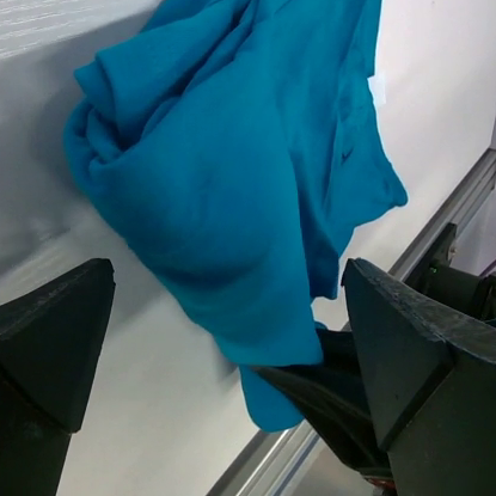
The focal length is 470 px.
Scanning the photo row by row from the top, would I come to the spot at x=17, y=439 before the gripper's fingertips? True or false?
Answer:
False
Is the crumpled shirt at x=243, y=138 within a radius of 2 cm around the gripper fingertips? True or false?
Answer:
False
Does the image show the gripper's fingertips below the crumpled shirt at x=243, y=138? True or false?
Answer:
True
